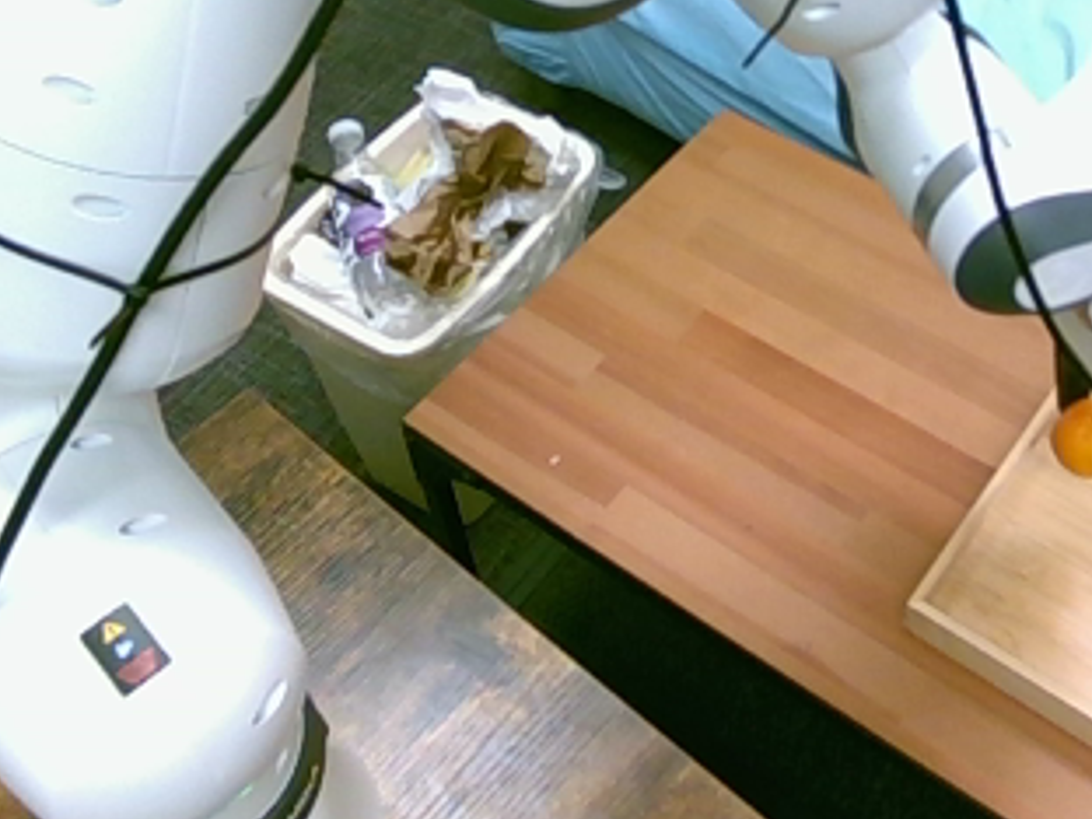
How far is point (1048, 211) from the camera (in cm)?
70.7
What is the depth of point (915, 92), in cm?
77.0
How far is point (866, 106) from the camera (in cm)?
77.3
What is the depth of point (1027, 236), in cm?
70.8
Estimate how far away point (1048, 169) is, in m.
0.715
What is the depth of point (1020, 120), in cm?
74.9
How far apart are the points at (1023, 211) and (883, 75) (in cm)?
17.6
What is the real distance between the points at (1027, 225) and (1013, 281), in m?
0.032
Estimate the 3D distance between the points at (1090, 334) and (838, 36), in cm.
42.6
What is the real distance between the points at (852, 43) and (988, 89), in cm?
24.2
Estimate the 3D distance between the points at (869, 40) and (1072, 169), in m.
0.214
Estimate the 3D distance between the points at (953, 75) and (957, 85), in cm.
0.8
